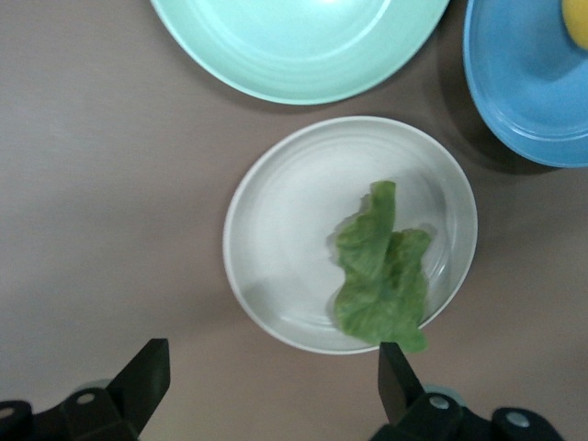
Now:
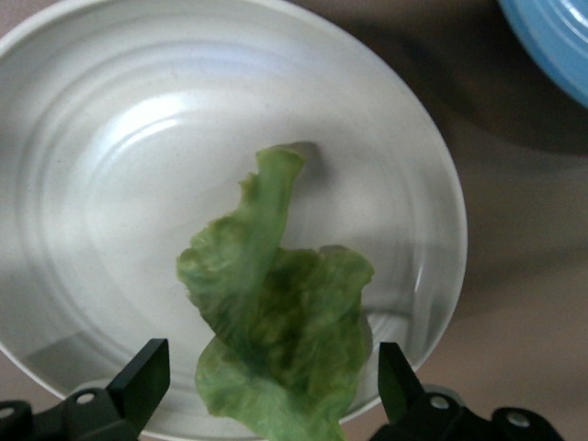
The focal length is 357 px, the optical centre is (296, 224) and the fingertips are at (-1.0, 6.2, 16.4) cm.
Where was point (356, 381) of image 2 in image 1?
[423, 305]
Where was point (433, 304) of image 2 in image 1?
[461, 254]
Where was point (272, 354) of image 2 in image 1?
[389, 282]
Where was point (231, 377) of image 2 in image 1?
[365, 300]
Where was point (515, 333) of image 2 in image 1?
[504, 274]
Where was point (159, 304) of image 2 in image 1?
[310, 270]
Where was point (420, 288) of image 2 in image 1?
[454, 247]
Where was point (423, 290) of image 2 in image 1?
[456, 248]
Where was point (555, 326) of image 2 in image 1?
[525, 268]
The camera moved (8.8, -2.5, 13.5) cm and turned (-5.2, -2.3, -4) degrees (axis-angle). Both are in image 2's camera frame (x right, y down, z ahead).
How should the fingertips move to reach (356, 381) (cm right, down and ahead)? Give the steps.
Same point in image 1: (423, 305)
Lens distortion: small
Without the rotation = (423, 305) rotated by (5.2, 2.3, 4) degrees = (432, 282)
Parallax in y = 282 - 381 = -99 px
Pixels from centre = 282 - 224 = 58 px
Depth = (focal length · move down - pixels from centre · move ahead) / parallax = (357 · (-2.5) - 58 · 13.5) / (-99) = (-892.5 - 783) / (-99) = -1675.5 / (-99) = 16.9 cm
Right of the camera = (x - centre x) · depth / focal length = (356 - 296) · 16.9 / 357 = 2.8 cm
Down from the camera = (y - centre y) · depth / focal length = (381 - 224) · 16.9 / 357 = 7.4 cm
From the fingertips = (right, down, depth) - fingertips = (2.8, 7.4, 16.9) - (-1.0, 6.2, 16.4) = (3.8, 1.2, 0.5) cm
Between the fingers? maybe
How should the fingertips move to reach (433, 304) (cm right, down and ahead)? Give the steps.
Same point in image 1: (461, 254)
Lens distortion: small
Without the rotation = (461, 254) rotated by (5.2, 2.3, 4) degrees = (476, 234)
Parallax in y = 234 - 304 = -70 px
Pixels from centre = 234 - 224 = 10 px
Depth = (focal length · move down - pixels from centre · move ahead) / parallax = (357 · (-2.5) - 10 · 13.5) / (-70) = (-892.5 - 135) / (-70) = -1027.5 / (-70) = 14.7 cm
Right of the camera = (x - centre x) · depth / focal length = (433 - 296) · 14.7 / 357 = 5.6 cm
Down from the camera = (y - centre y) · depth / focal length = (304 - 224) · 14.7 / 357 = 3.3 cm
From the fingertips = (right, down, depth) - fingertips = (5.6, 3.3, 14.7) - (-1.0, 6.2, 16.4) = (6.6, -2.9, -1.7) cm
Between the fingers? no
